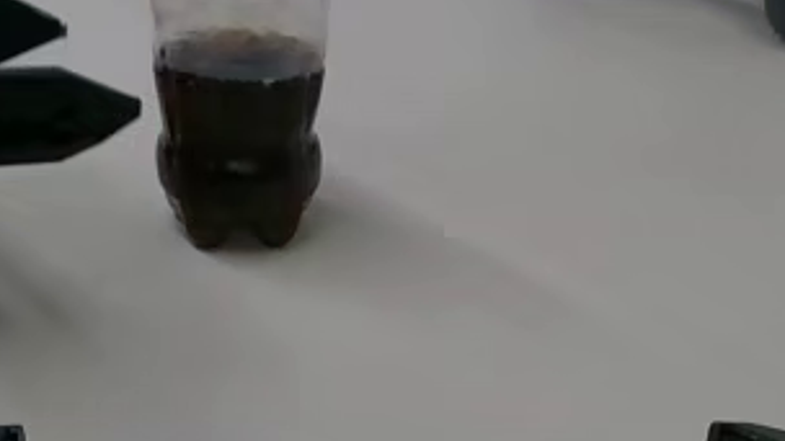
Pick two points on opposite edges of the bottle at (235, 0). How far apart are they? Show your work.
True span ≈ 5.7 cm
Opposite edges: (153, 0), (326, 0)
Apparent span = 326 − 153 = 173 px
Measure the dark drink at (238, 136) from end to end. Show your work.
True span ≈ 7.0 cm
Opposite edges: (238, 32), (238, 228)
Apparent span = 228 − 32 = 196 px
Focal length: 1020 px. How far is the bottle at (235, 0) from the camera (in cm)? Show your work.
Distance = focal length × true span / apparent span = 1020 × 5.7 / 173 = 33.6 cm
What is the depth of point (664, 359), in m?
0.322
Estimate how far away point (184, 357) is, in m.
0.324
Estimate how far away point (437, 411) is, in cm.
30.2
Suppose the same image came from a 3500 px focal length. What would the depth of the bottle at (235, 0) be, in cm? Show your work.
Distance = focal length × true span / apparent span = 3500 × 5.7 / 173 = 115.3 cm
